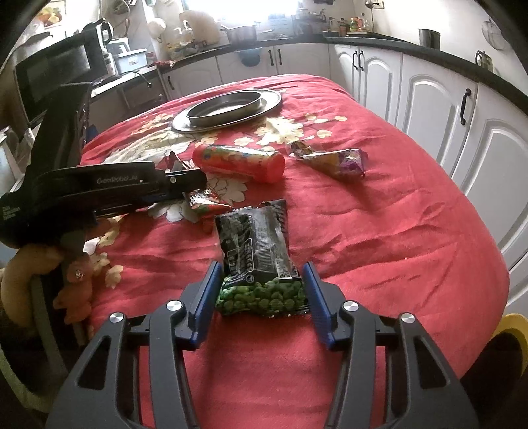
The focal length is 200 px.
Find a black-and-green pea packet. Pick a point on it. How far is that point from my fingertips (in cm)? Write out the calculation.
Where the fingertips would meet: pixel (264, 272), depth ~ 12.9 cm
Black-and-green pea packet: pixel (255, 244), depth ~ 10.5 cm
Forward = object depth - fingertip depth = 10.5 - 12.9 = -2.4 cm
Right of the fingertips ~ -0.5 cm
Down from the fingertips ~ -2.2 cm
Distance = sqrt(forward**2 + right**2 + down**2) = sqrt((-2.4)**2 + (-0.5)**2 + (-2.2)**2) = 3.3 cm
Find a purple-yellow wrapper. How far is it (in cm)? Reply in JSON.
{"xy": [333, 158], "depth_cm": 16.5}
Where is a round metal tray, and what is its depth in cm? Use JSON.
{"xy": [273, 98], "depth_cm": 30.3}
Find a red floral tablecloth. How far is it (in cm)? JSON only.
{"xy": [379, 238], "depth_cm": 12.3}
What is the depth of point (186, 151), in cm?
23.2
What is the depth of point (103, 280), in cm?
12.8
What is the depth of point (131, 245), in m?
0.150
